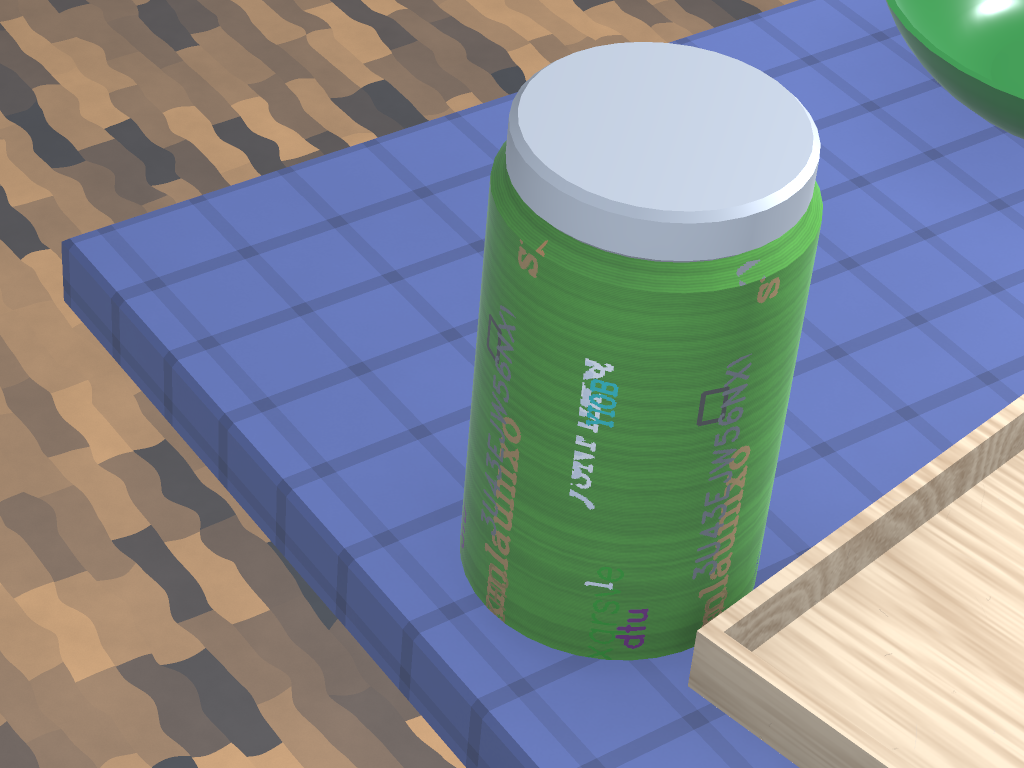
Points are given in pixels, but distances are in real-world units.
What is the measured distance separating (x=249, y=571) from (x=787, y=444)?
995 millimetres

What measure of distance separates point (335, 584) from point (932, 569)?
0.167 metres

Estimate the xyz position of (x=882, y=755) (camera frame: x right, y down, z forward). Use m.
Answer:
(0.092, 0.093, 0.660)

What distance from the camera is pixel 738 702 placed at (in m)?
0.689

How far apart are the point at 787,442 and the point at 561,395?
0.152m

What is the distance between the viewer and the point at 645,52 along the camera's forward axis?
665mm

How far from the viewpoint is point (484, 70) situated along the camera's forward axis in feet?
7.279

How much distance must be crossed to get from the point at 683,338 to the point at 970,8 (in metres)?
0.374

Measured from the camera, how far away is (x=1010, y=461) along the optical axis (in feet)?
2.550

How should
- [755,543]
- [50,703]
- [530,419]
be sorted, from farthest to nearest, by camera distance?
[50,703] > [755,543] > [530,419]

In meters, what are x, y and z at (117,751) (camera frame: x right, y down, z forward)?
(-0.241, 0.224, 1.613)

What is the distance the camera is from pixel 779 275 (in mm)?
634

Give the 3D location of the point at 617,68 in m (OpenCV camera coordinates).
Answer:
(0.026, -0.079, 0.659)

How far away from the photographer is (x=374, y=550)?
0.736 meters

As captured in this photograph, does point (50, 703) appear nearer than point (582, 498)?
No

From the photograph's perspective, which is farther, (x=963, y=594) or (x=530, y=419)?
(x=963, y=594)

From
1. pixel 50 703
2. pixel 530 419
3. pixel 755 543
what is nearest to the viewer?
pixel 530 419

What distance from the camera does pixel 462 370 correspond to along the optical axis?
0.799m

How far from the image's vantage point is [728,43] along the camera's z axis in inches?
37.44

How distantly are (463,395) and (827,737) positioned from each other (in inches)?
6.93

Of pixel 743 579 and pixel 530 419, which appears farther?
pixel 743 579

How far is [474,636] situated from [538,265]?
4.99 inches

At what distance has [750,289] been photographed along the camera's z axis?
24.79 inches
